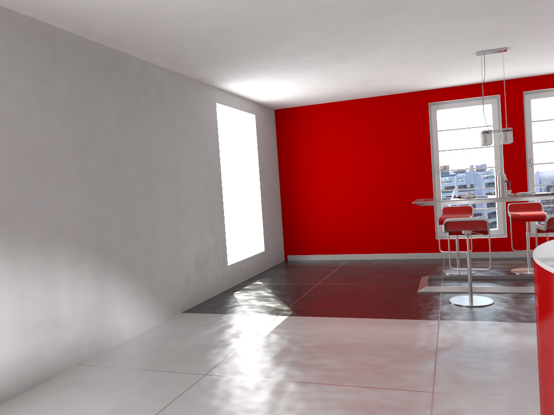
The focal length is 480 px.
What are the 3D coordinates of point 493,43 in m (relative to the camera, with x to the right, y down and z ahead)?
(2.25, -1.70, 4.97)

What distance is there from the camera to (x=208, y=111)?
593cm

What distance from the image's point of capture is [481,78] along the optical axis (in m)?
6.75

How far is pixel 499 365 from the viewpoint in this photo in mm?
3133

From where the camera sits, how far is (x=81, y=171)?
151 inches

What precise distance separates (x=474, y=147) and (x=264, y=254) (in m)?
3.59

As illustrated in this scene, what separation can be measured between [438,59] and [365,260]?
341 centimetres

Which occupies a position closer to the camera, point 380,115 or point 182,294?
point 182,294

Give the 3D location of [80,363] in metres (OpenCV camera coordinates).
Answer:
(-1.52, 1.21, 3.72)

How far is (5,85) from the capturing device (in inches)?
126

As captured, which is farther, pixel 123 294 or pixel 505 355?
pixel 123 294

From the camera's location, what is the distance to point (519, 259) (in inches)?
272

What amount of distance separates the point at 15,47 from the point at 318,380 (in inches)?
120

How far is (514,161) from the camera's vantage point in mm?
6984

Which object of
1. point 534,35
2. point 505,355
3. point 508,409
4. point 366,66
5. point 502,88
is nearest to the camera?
point 508,409

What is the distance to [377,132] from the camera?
763cm

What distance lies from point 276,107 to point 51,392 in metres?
5.82

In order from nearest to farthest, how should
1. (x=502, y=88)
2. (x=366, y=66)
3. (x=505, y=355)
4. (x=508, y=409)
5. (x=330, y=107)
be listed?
(x=508, y=409)
(x=505, y=355)
(x=366, y=66)
(x=502, y=88)
(x=330, y=107)

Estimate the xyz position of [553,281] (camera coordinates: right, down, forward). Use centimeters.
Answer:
(105, 28, 182)

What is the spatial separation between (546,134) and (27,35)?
668 cm

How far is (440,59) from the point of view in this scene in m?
5.50

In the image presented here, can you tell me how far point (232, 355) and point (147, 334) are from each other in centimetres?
111

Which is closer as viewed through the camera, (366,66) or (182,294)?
(182,294)
